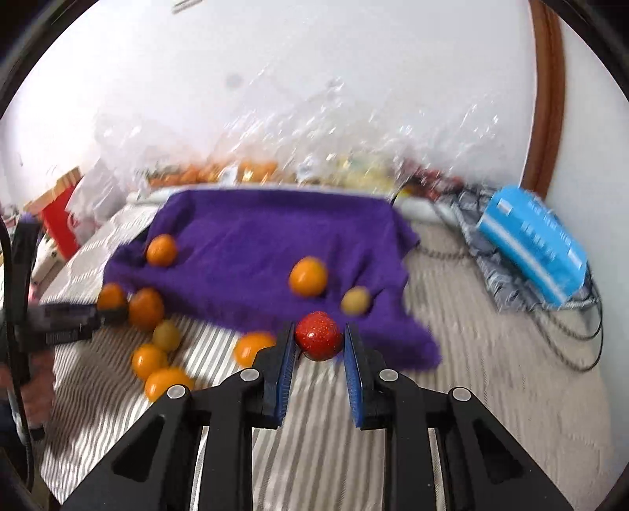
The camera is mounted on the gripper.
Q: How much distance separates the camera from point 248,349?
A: Approx. 16.2 cm
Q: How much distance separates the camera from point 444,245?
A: Approx. 29.1 cm
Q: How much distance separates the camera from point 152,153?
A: Approx. 37.6 cm
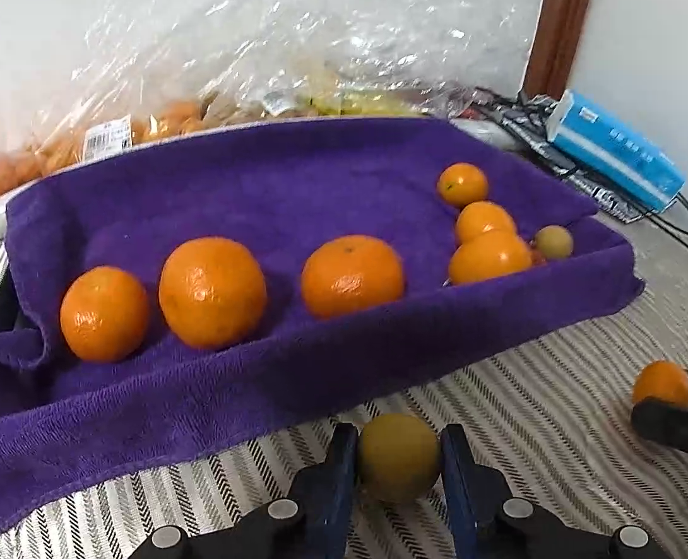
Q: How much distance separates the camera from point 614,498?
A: Approx. 10.7 cm
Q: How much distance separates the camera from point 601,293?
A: Approx. 18.3 cm
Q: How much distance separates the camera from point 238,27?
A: Approx. 31.5 cm
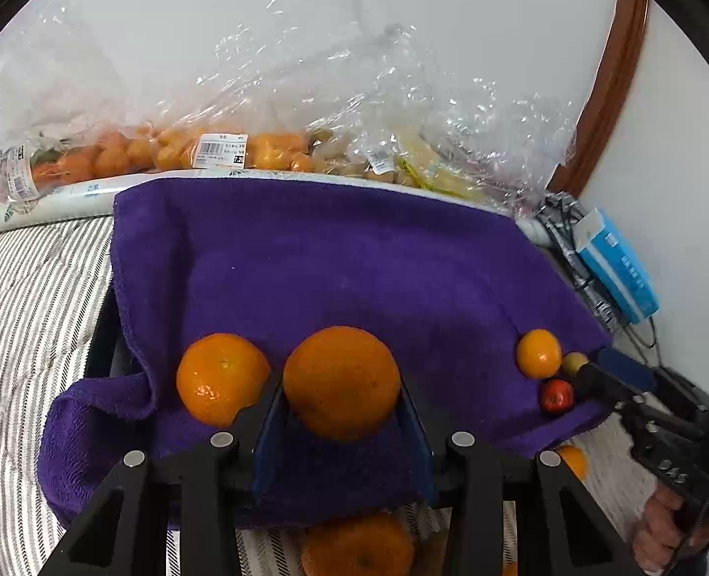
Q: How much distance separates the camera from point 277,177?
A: Approx. 21.8 cm
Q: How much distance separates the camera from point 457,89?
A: Approx. 28.8 cm
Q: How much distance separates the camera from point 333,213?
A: Approx. 22.9 cm
